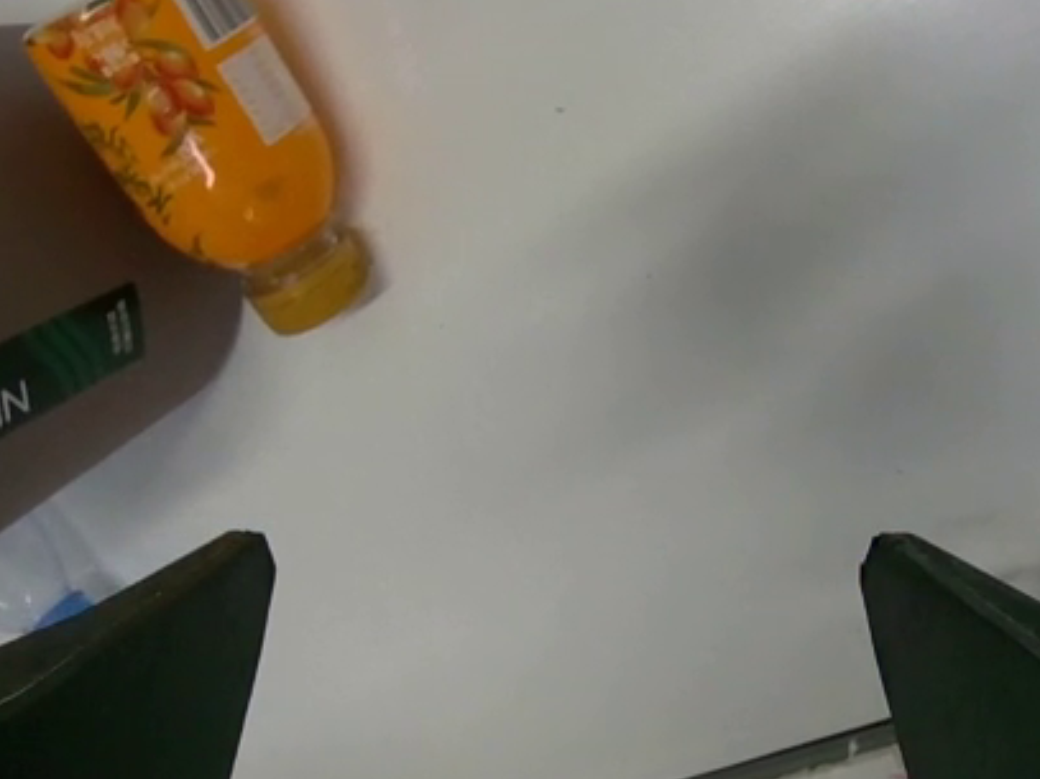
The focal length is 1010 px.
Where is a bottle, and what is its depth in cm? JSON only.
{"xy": [169, 77], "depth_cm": 28.1}
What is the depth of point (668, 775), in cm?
41.2
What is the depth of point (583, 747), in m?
0.423
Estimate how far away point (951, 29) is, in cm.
26.1
